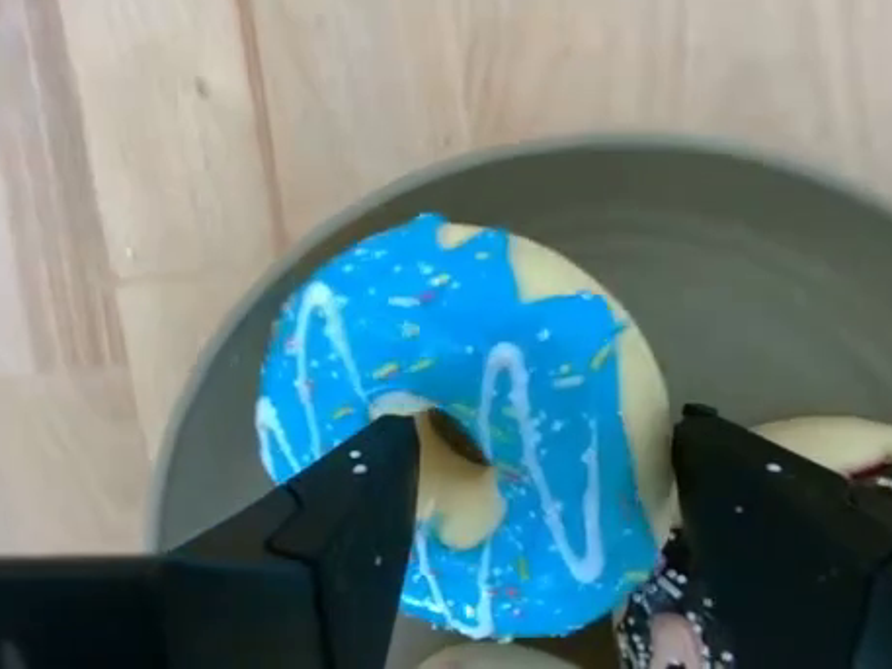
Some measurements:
Is the gripper's aim off the blue donut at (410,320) by no more than 4.1 cm? (Y/N)

Y.

What is the distance between the camera and the grey plate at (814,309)? Tell me briefly.

I'd estimate 12.9 cm.

Relative to the gripper, how far over to the left or right is the grey plate? Tell me briefly.

Maybe 5.7 cm right.

Which direction, up or down in its own view, must the hand go to point right at the grey plate? Tell me briefly.

I'd say up.

